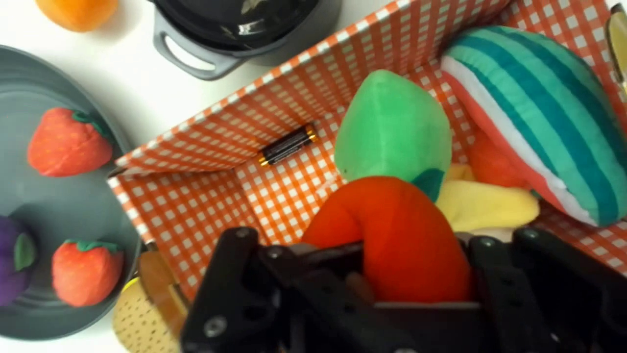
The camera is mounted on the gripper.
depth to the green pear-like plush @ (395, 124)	18 cm
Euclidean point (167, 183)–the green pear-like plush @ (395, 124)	15 cm
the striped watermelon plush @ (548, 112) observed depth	18 cm
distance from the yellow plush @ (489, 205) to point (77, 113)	30 cm
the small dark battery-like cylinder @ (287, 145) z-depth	27 cm
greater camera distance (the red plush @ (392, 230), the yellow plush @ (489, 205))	The yellow plush
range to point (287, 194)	29 cm
